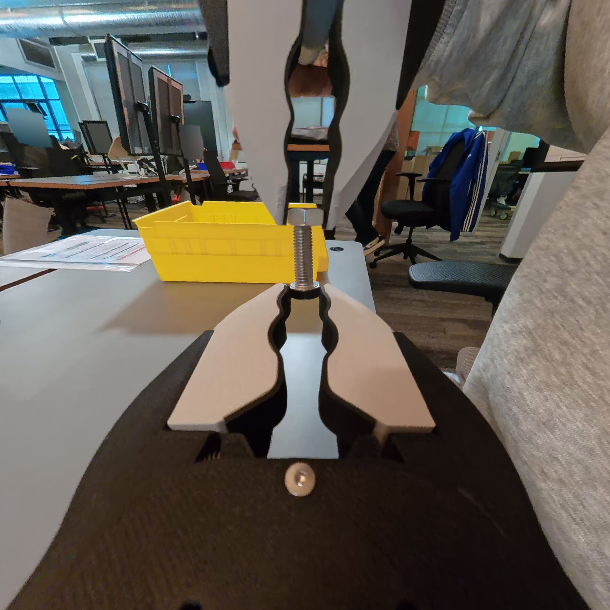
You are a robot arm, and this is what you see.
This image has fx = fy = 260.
Prompt: Is the spot at pixel x=343, y=535 set back farther from the camera than the spot at pixel x=531, y=233?
Response: nope

Prompt: does the spot at pixel x=552, y=187 exceed 1 m in distance from the camera
Response: yep

Prompt: So how far is the spot at pixel x=500, y=326 from the spot at pixel x=463, y=259? Tell me briefly.
Response: Approximately 3.14 m.

